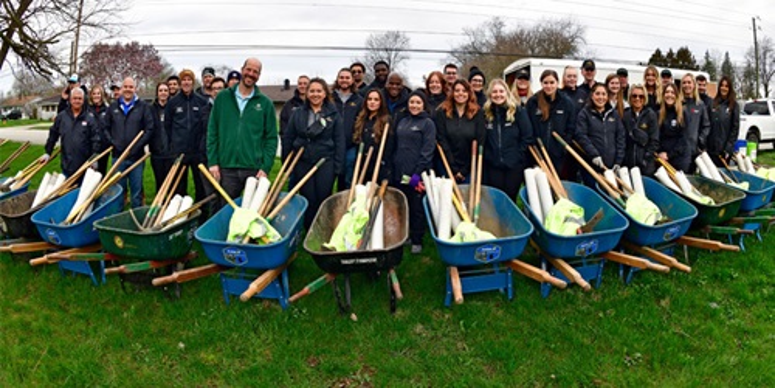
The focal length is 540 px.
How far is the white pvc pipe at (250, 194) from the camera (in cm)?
458.6
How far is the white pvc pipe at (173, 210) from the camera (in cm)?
468.6
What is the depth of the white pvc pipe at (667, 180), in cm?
523.8
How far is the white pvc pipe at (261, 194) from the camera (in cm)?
453.5
